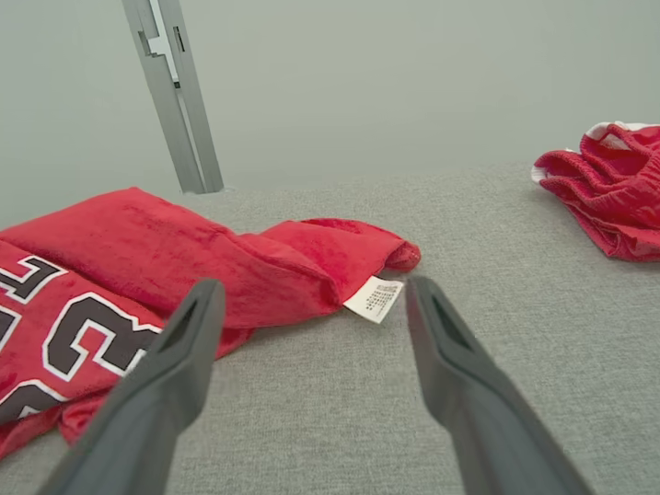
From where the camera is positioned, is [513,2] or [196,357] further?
[513,2]

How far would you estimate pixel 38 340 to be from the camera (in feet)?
0.708

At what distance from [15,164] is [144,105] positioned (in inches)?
10.35

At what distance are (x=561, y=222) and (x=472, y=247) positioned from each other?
2.99 inches

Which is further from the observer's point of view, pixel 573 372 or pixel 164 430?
pixel 573 372

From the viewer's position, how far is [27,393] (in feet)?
0.668

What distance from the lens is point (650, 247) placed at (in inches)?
11.17

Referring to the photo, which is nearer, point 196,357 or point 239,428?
point 196,357

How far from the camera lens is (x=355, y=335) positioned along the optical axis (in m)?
0.259

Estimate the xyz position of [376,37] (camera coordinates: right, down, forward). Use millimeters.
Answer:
(69, -312, 684)

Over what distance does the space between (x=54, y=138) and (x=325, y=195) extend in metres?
0.562

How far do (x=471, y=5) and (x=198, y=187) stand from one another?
51.3cm

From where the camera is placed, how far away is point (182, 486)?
19.3cm

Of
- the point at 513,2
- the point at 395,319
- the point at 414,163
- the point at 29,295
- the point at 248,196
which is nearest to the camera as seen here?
the point at 29,295

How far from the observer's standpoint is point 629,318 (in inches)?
10.13

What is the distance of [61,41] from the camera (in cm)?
65.6

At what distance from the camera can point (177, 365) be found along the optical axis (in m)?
0.081

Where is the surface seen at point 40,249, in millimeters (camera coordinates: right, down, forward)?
(-155, 1, 233)

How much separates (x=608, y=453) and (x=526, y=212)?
20.7cm

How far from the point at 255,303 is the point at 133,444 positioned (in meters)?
0.176

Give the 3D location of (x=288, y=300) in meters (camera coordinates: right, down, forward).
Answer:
(-0.023, 0.029, 0.247)

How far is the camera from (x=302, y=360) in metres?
0.246

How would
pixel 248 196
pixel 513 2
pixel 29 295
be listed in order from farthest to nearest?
1. pixel 513 2
2. pixel 248 196
3. pixel 29 295
